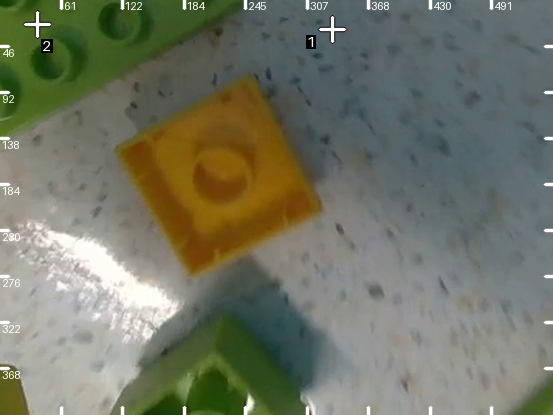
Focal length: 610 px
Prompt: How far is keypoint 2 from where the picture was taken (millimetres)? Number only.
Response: 120

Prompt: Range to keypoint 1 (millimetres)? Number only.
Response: 127

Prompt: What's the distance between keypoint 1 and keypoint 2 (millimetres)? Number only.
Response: 60

